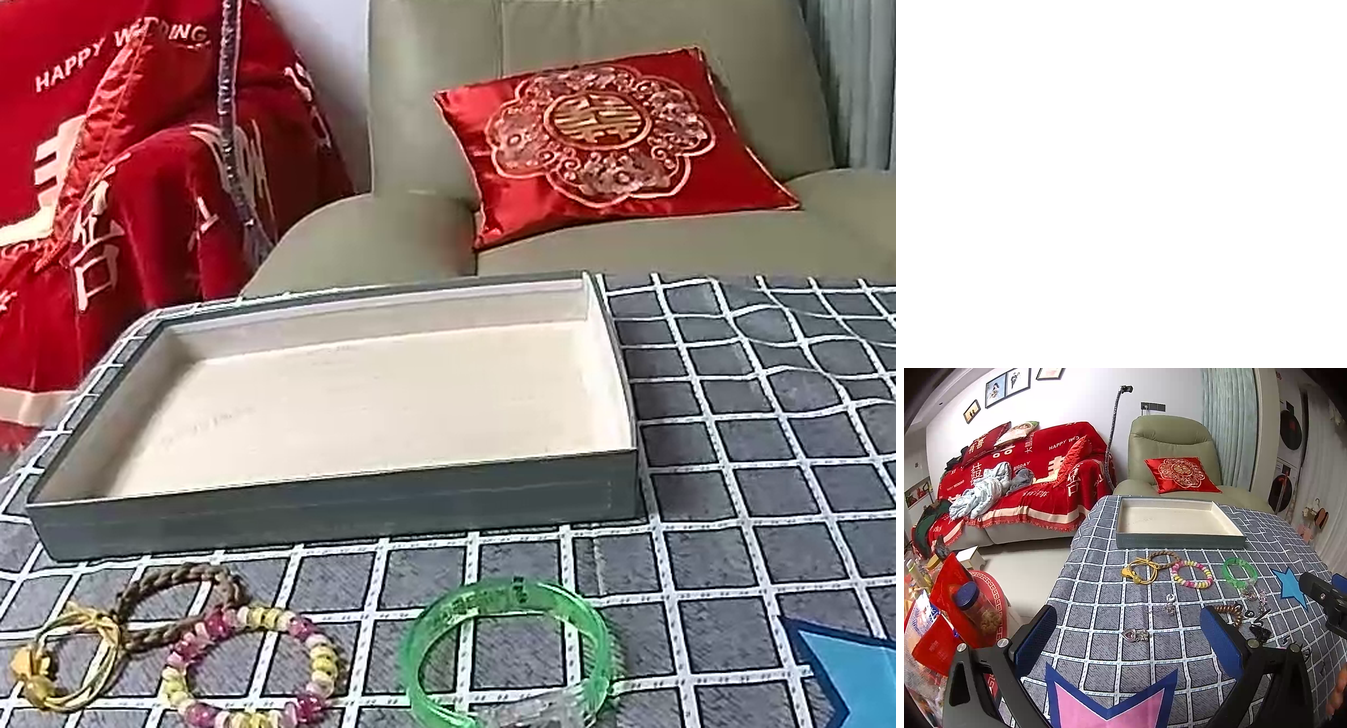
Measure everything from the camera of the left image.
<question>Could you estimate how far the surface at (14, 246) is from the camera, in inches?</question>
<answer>54.3 inches.</answer>
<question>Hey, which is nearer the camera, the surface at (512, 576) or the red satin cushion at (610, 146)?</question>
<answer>The surface at (512, 576).</answer>
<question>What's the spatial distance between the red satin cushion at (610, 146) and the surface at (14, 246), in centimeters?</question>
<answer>108.8 centimeters.</answer>
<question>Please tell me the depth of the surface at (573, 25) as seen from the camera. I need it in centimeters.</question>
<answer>127.8 centimeters.</answer>
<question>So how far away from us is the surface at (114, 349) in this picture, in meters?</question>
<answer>0.580 meters.</answer>
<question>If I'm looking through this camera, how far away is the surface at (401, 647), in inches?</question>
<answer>10.8 inches.</answer>
